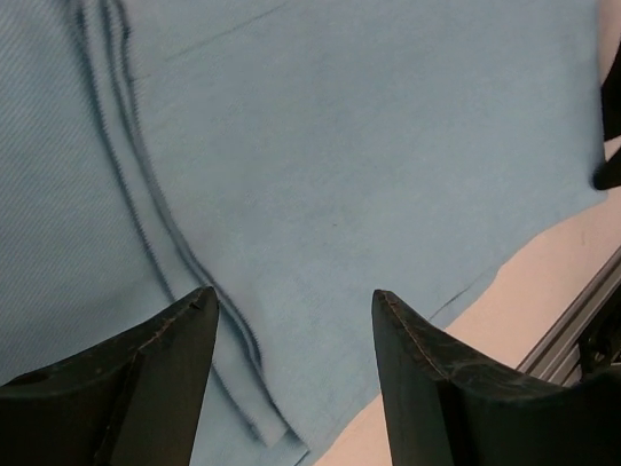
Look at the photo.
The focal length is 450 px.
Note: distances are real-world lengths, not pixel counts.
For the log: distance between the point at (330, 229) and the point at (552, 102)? 22.0 cm.
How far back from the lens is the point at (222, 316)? 20.2 cm.
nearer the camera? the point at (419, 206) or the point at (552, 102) The point at (419, 206).
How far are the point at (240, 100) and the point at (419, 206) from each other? 13.7 cm.
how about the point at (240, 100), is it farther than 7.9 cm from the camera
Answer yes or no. Yes.
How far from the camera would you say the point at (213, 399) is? 20.6 cm.
